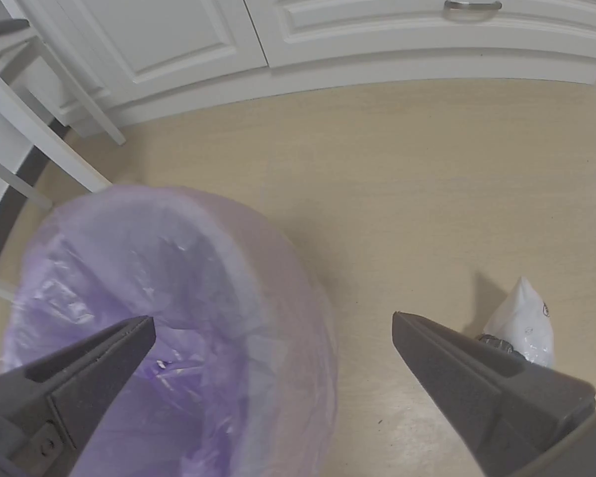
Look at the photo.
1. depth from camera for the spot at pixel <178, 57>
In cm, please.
Roughly 43.1 centimetres from the viewpoint.
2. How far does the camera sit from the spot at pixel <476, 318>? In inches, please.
The depth is 11.3 inches.
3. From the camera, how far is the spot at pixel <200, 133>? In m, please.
Roughly 0.543 metres from the viewpoint.
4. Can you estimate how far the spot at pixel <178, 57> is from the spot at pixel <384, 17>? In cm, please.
42.8 centimetres or so.
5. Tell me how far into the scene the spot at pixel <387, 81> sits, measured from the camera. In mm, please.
Roughly 473 millimetres from the viewpoint.
